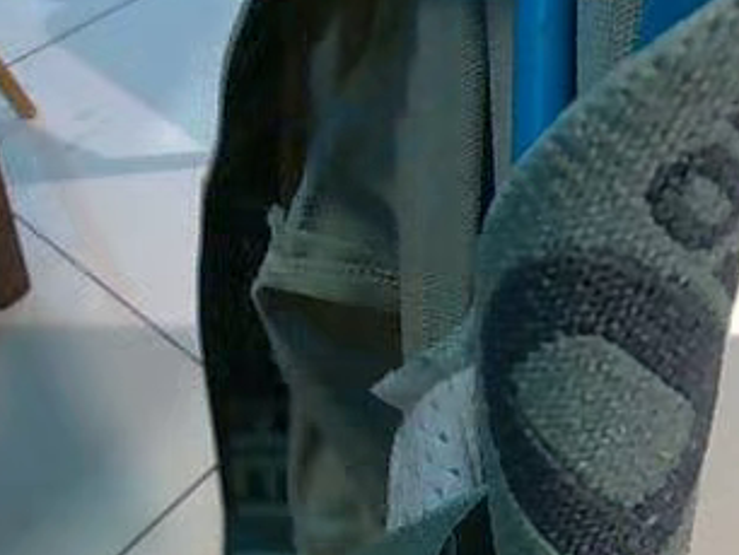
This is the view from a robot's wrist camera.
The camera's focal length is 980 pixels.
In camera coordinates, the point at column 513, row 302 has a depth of 2.4 inches.
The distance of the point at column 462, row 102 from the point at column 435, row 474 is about 2.0 inches.
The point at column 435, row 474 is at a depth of 4.6 inches.
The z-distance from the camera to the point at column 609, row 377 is 2.3 inches.
